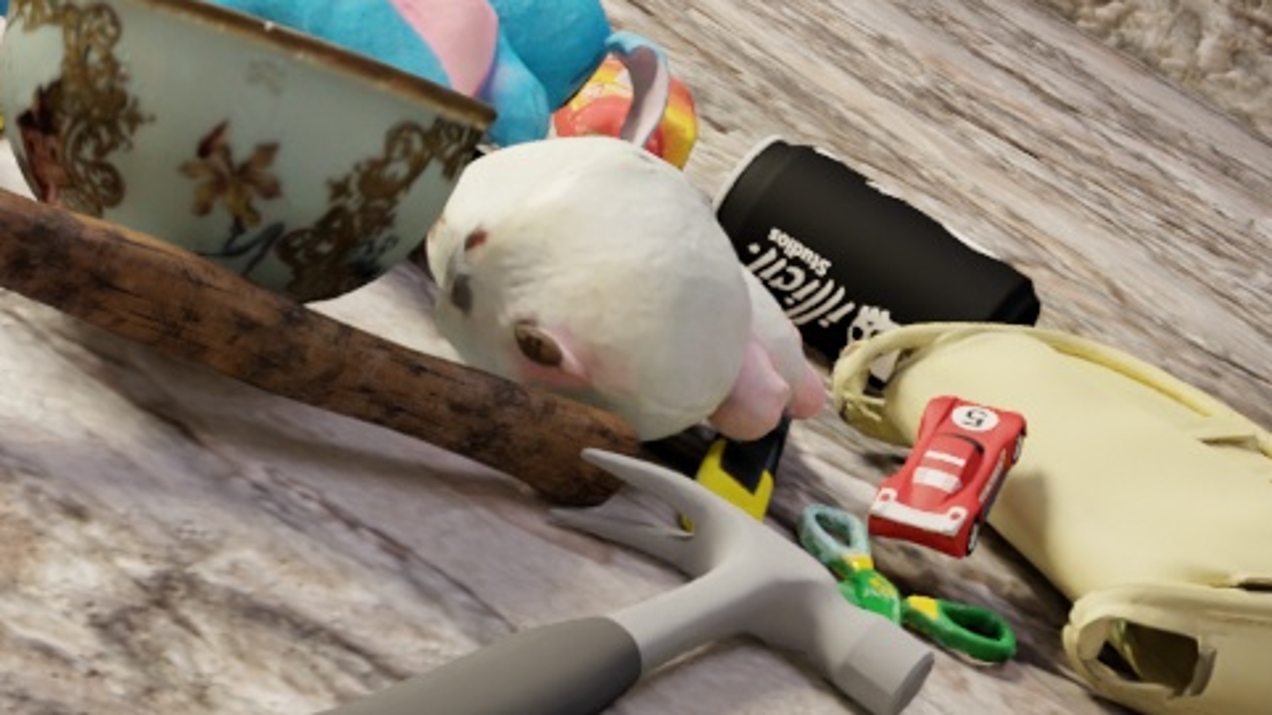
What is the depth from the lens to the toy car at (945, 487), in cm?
91.1
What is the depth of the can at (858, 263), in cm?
111.4
